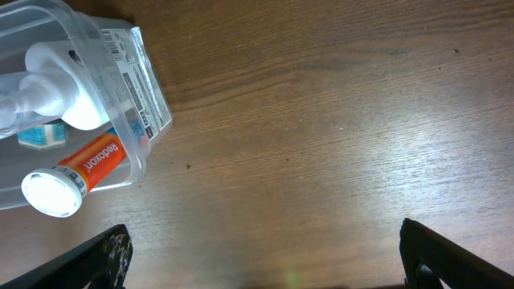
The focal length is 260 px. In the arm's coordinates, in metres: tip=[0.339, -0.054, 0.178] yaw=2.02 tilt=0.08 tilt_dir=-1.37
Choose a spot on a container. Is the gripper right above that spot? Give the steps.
Container: pixel (38, 21)
Going straight down, the gripper lands at: (270, 105)
Gap right in the picture ≈ -0.147 m
Gap up in the picture ≈ 0.075 m
Picture right, in the arm's axes = (cos(yaw), sin(yaw)) = (cos(2.02), sin(2.02)) = (-0.434, 0.901)
Picture up, in the arm's axes = (-sin(yaw), cos(yaw)) = (-0.901, -0.434)
Move = gap right * picture right + gap up * picture up = -0.147 * (-0.434, 0.901) + 0.075 * (-0.901, -0.434) = (-0.004, -0.165) m
New position = tip + move = (0.339, -0.054) + (-0.004, -0.165) = (0.335, -0.219) m
Length of the move = sqrt((-0.004)^2 + (-0.165)^2) = 0.165 m
Lined up (within 0.02 m)? 0.165 >= 0.02, so no
